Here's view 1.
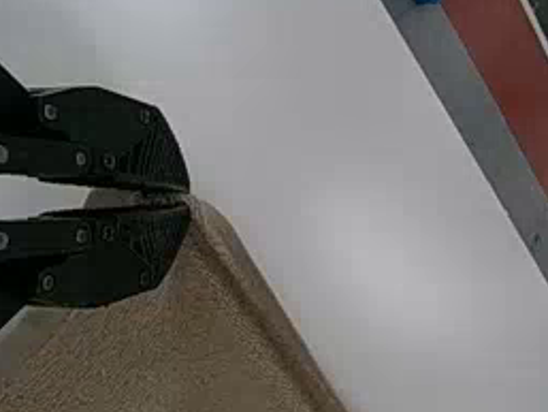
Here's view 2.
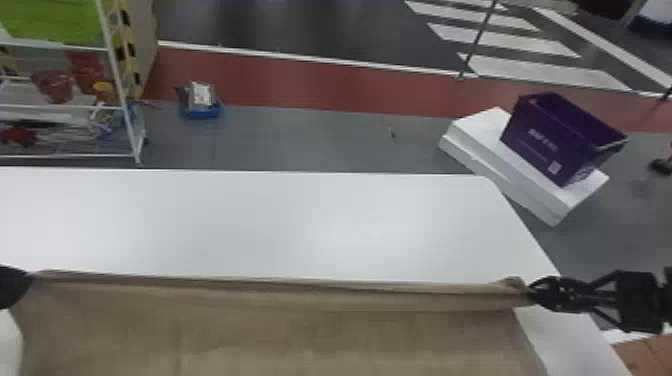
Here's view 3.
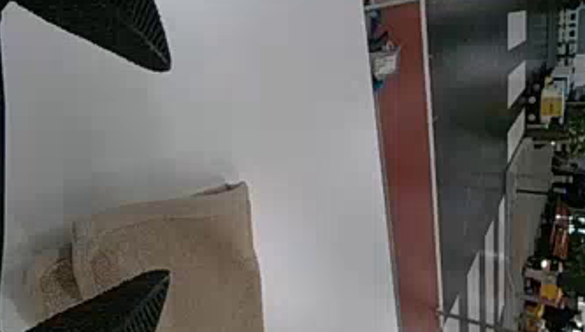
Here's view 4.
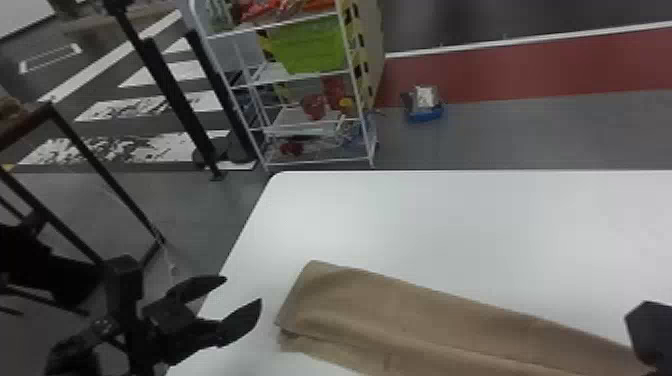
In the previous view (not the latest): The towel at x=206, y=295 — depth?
approximately 327 mm

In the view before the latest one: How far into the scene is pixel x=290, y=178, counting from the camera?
approximately 429 mm

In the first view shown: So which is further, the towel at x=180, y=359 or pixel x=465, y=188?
pixel x=465, y=188

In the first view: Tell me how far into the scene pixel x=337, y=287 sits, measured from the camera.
approximately 350 mm

